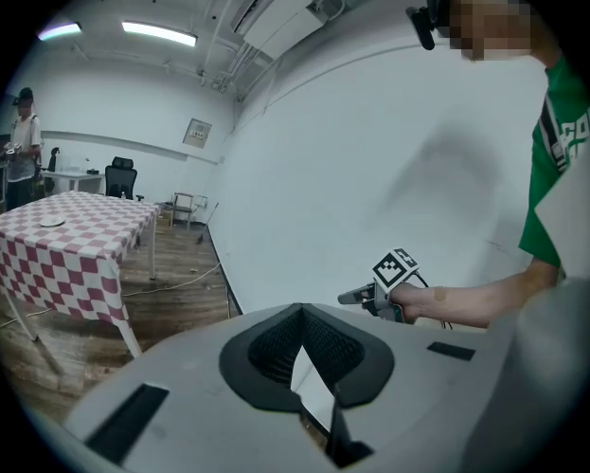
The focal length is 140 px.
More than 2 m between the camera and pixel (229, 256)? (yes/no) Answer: no
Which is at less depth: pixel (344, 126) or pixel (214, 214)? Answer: Looks like pixel (344, 126).
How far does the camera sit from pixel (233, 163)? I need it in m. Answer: Around 1.94 m.
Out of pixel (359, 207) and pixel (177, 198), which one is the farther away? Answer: My answer is pixel (177, 198).
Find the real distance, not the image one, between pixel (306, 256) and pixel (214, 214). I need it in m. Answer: They're about 2.33 m apart.
